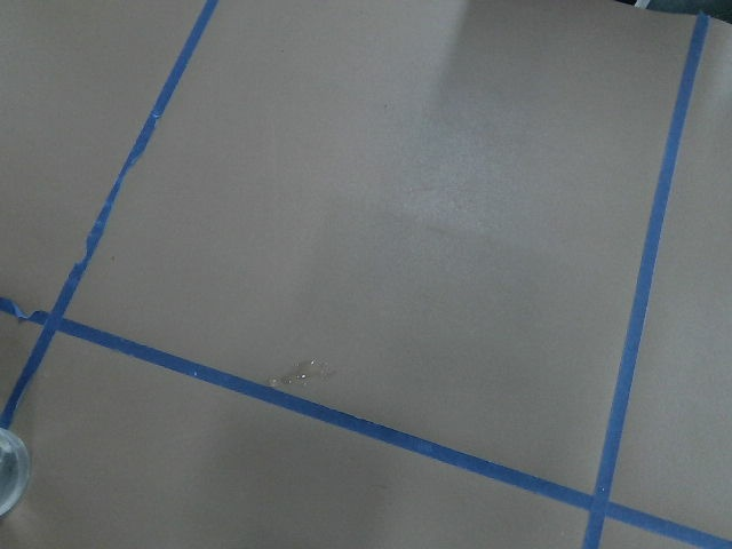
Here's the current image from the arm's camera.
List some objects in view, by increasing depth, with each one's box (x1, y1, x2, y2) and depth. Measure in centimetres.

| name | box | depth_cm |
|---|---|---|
| clear plastic cup | [0, 428, 30, 516] | 34.8 |
| blue tape | [58, 319, 732, 549] | 35.6 |
| blue tape | [582, 14, 709, 549] | 35.9 |
| blue tape | [0, 297, 48, 325] | 38.6 |

